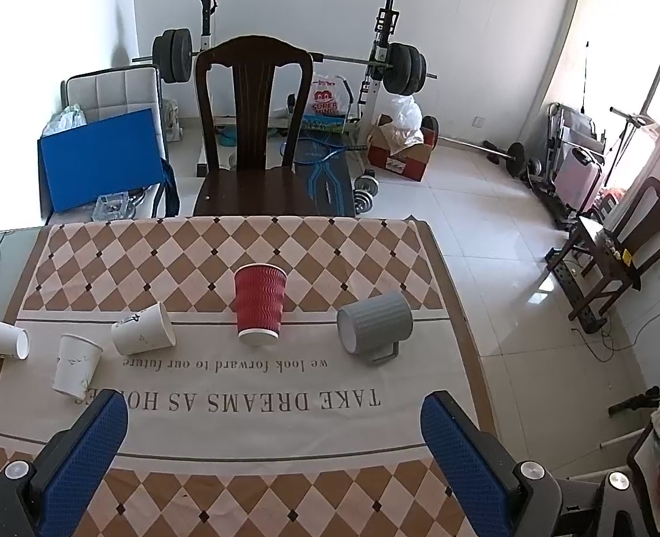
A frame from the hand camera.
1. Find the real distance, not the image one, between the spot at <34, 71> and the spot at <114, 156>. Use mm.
around 476 mm
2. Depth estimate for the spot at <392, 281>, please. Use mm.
around 715 mm
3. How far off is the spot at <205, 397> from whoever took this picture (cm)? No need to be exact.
around 50 cm
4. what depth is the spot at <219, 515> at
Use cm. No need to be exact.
around 39 cm
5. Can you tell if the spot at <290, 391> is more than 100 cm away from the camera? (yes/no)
no
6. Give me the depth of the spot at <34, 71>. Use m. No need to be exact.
around 0.78 m
